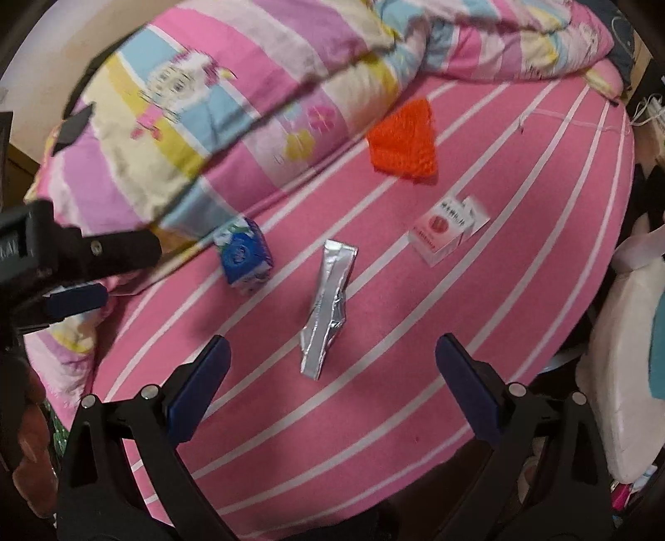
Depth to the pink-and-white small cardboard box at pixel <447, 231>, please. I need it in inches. Around 8.7 inches
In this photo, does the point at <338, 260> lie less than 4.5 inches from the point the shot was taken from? No
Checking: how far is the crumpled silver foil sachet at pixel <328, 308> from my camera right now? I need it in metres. Around 0.248 metres
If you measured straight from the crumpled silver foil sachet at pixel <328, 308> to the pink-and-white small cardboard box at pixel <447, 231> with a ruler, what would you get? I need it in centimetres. Around 13.6 centimetres
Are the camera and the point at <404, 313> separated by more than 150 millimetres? Yes
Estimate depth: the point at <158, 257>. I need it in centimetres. Around 9.8 centimetres
